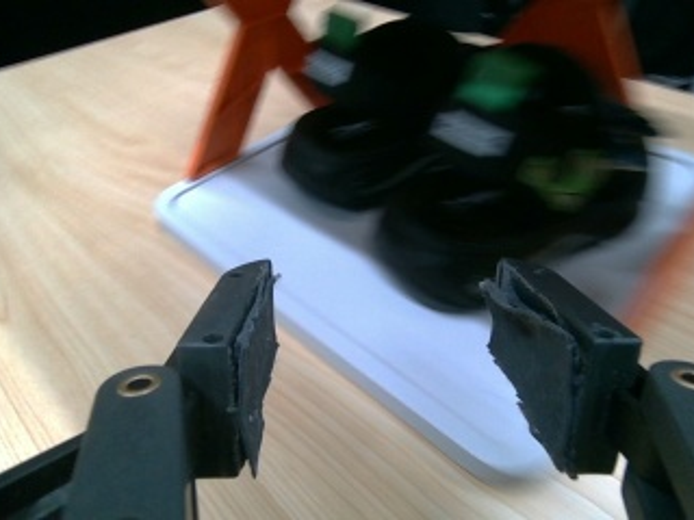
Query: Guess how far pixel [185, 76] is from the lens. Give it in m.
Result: Estimated at 0.42 meters.
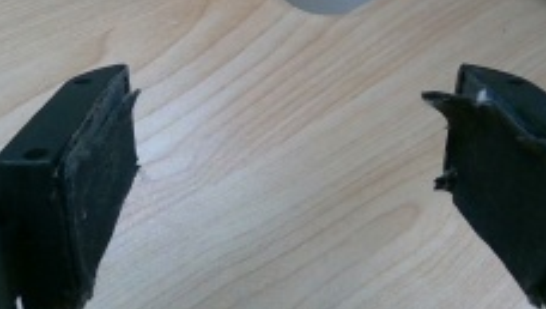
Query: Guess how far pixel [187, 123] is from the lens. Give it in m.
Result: Estimated at 0.19 meters.
